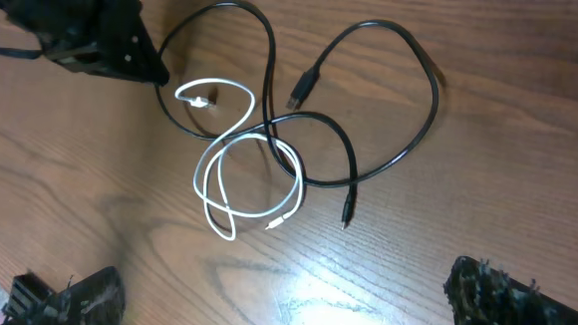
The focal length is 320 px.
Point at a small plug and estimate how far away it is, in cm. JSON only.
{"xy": [310, 78], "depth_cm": 31.3}
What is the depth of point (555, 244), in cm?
22.7
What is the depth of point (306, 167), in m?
0.316
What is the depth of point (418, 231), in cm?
26.8
